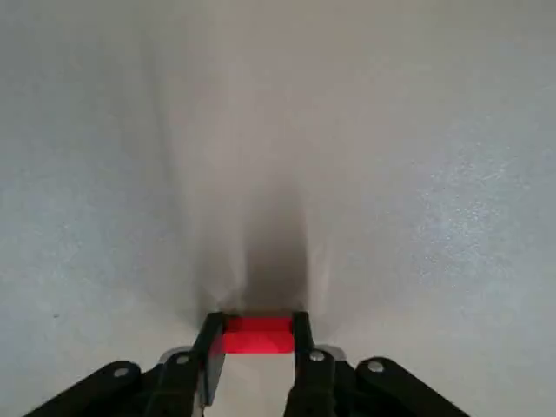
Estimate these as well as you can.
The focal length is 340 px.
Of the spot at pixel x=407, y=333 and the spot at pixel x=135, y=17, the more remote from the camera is the spot at pixel x=407, y=333.
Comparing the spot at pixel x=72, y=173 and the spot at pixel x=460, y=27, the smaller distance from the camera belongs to the spot at pixel x=460, y=27.
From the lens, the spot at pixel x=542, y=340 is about 15 cm away.
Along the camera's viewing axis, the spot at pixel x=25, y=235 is 16 cm out.
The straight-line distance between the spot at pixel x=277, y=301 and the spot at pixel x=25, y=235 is 12 cm.
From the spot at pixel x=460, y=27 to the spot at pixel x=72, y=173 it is 17 cm.
